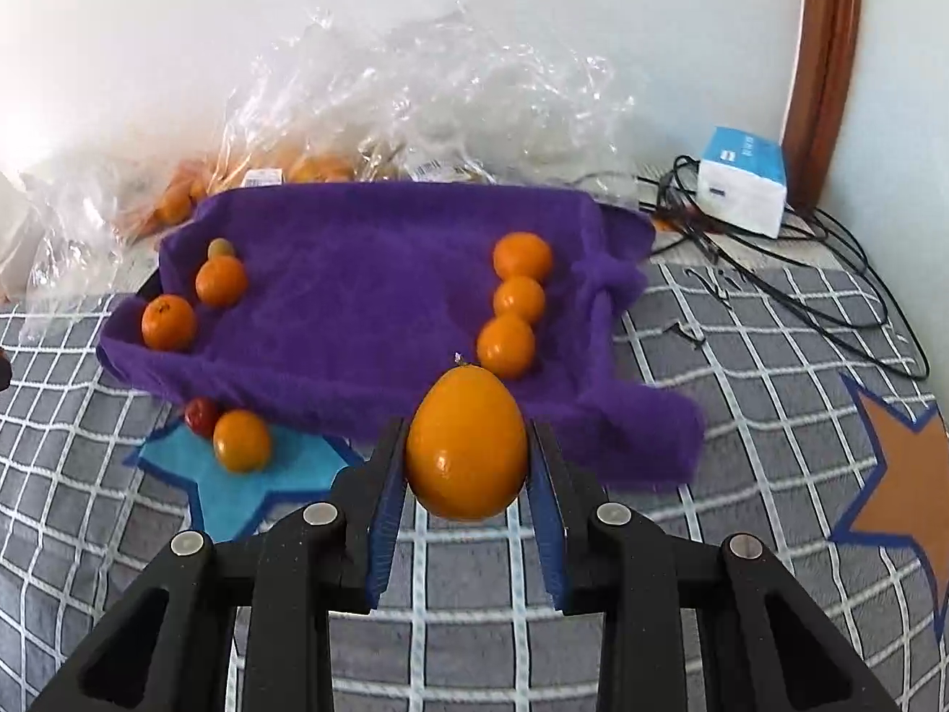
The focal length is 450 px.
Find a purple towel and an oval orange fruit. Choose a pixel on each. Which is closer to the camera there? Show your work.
Purple towel: pixel (371, 282), depth ≈ 30.9 cm
Oval orange fruit: pixel (520, 296), depth ≈ 25.7 cm
Comparison: 25.7 < 30.9
Answer: oval orange fruit
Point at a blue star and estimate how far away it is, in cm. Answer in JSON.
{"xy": [227, 504], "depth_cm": 19.4}
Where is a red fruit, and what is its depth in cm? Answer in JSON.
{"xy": [203, 413], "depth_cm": 21.5}
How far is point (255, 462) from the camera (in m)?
0.200
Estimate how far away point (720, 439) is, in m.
0.200
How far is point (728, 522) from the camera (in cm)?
16.9
